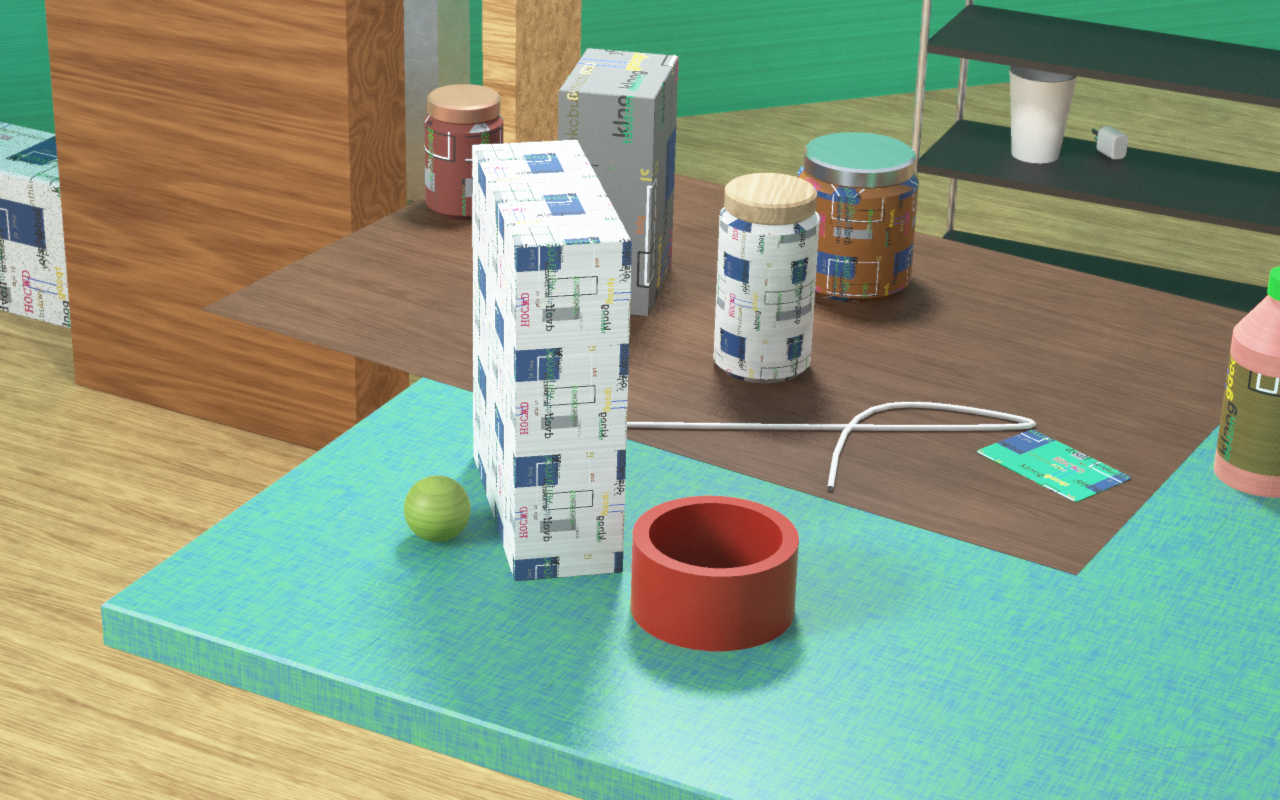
### I need to know: is the box located at (x=629, y=150) over 2.9 feet from the camera? Write 1 for yes and 0 for no.
1

### Would the jar located at (x=766, y=277) be more than 9.1 feet from the camera in this shot? Write 1 for yes and 0 for no.
0

### Checking: how far is the ball located at (x=437, y=508) from my camera right now, in feet?
That's 4.8 feet.

### Tell me if pixel (x=735, y=266) is nearer to the camera than 2 feet. Write 1 for yes and 0 for no.
0

### Pixel (x=793, y=21) or pixel (x=805, y=165), farther from camera?
Pixel (x=793, y=21), by depth.

